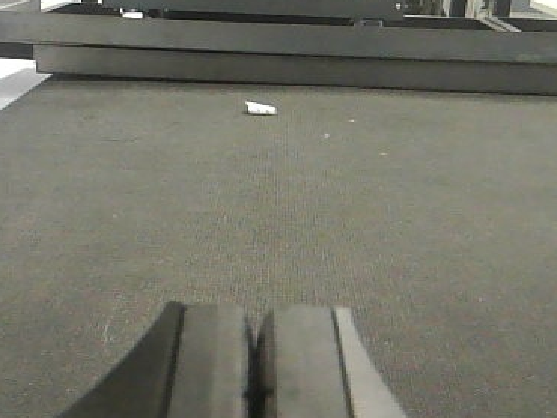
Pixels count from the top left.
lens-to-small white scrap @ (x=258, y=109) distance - 83 centimeters.
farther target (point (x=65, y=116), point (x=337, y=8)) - Point (x=337, y=8).
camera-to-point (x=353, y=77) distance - 96 centimeters.
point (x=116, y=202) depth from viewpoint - 57 centimeters.
